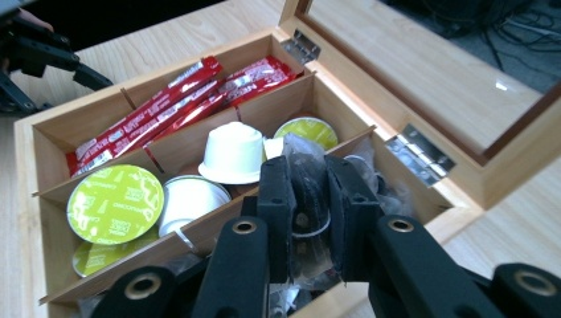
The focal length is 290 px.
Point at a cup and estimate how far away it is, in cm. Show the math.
Pixel: (230, 166)
Edges: (230, 122), (230, 183)
Apparent span = 183 − 122 = 61 px
Physical span ≈ 4.3 cm
Distance = focal length × physical span ÷ apparent span = 290 × 4.3 ÷ 61 = 20.4 cm
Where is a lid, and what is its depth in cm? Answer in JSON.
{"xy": [115, 202], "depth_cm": 17.4}
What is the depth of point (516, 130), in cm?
14.1
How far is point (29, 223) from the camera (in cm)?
16.5
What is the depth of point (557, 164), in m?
0.254
